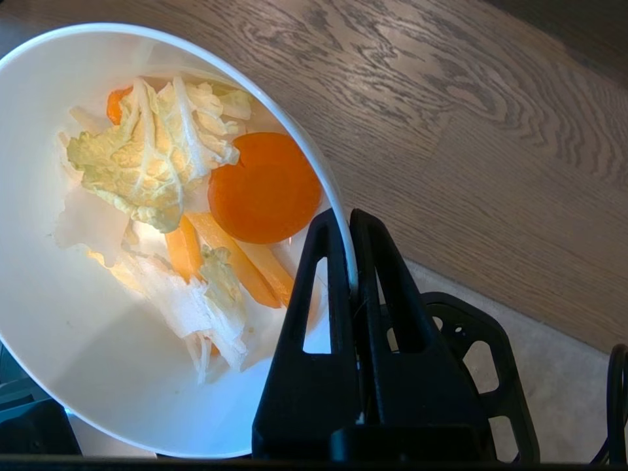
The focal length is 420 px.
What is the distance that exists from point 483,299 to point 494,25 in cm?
47.6

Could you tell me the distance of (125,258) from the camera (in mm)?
159

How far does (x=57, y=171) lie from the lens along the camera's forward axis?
0.14m

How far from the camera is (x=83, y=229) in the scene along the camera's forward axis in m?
0.15

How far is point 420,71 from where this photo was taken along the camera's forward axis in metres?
0.70

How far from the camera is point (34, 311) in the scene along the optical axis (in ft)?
0.47

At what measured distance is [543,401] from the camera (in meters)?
0.84

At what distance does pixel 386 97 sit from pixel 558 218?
37.8cm

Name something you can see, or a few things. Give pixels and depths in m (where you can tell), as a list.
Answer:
- scraps (187,203)
- dish (24,275): 0.142 m

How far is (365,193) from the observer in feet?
2.48

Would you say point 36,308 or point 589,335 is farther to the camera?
point 589,335

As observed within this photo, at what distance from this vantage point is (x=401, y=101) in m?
0.72

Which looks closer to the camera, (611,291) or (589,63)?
(589,63)

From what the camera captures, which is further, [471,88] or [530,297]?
[530,297]

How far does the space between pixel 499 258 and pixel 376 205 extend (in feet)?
0.83

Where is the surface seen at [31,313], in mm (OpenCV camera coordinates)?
(-97, 27, 143)

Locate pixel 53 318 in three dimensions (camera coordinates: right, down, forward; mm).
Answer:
(-93, 30, 148)

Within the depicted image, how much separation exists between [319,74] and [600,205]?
0.55m
